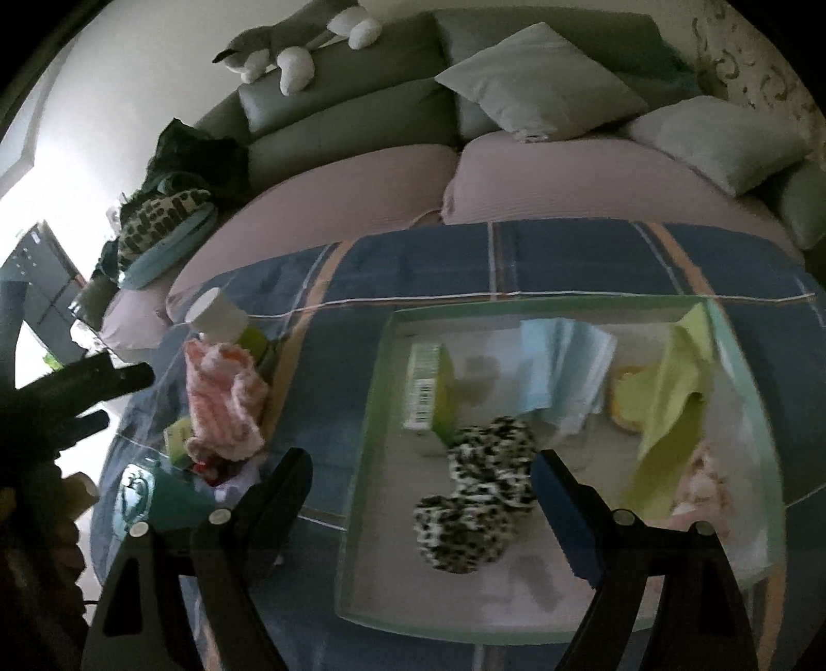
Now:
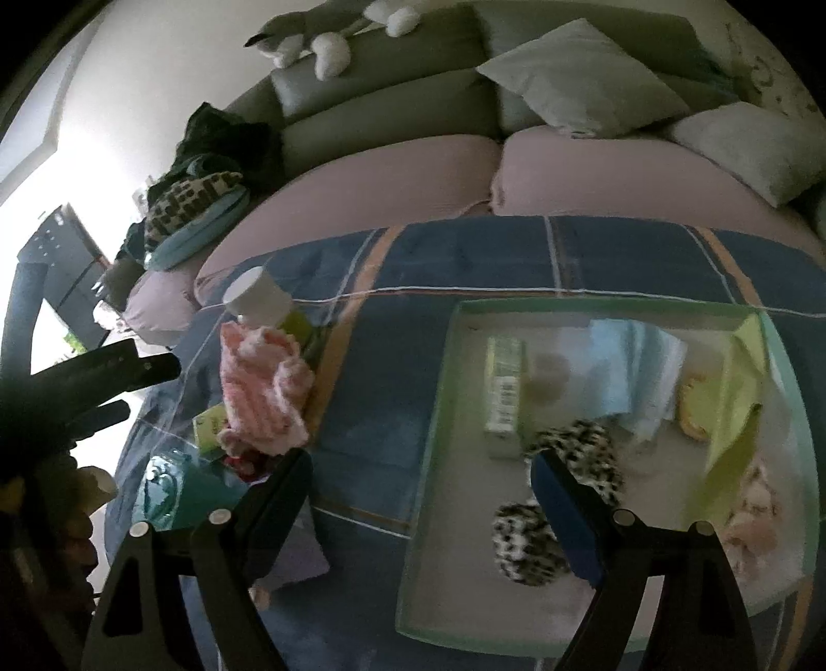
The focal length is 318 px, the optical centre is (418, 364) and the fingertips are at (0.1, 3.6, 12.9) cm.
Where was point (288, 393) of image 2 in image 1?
[244, 402]
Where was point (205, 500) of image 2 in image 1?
[179, 504]
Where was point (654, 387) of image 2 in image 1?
[580, 382]
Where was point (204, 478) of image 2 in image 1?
[177, 484]
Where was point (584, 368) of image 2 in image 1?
[512, 367]
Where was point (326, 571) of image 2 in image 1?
[279, 564]
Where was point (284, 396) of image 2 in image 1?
[241, 406]
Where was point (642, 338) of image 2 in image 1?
[569, 335]
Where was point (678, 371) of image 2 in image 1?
[607, 365]
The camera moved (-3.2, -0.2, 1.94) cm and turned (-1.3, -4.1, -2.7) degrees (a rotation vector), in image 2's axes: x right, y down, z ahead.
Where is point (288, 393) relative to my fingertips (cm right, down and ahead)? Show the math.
Same point in image 1: (244, 402)
Lens distortion: too large to triangulate
Depth by eye ≈ 24.4 cm
Right of the camera ≈ -10.6 cm
Down from the camera ≈ 2.3 cm
Offset = (right, down, depth) - fingertips = (-10.6, 2.3, 24.4) - (0.1, 3.6, 12.9) = (-10.7, -1.3, 11.5) cm
Is that point where the fingertips would close? no
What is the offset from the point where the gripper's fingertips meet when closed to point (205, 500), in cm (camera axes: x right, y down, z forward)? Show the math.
Same point in image 1: (179, 504)
Lens distortion: too large to triangulate
Depth by eye ≈ 16.7 cm
Right of the camera ≈ -14.6 cm
Down from the camera ≈ 9.3 cm
Offset = (right, down, depth) - fingertips = (-14.6, 9.3, 16.7) - (0.1, 3.6, 12.9) = (-14.7, 5.7, 3.8) cm
Is that point where the fingertips would close? no
